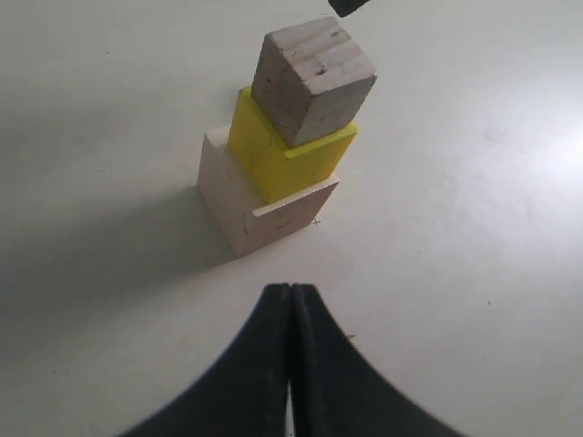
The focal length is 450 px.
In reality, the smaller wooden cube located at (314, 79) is 68 millimetres wide.
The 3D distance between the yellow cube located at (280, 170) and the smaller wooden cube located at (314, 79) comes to 66 millimetres.
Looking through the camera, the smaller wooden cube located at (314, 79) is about 242 millimetres away.
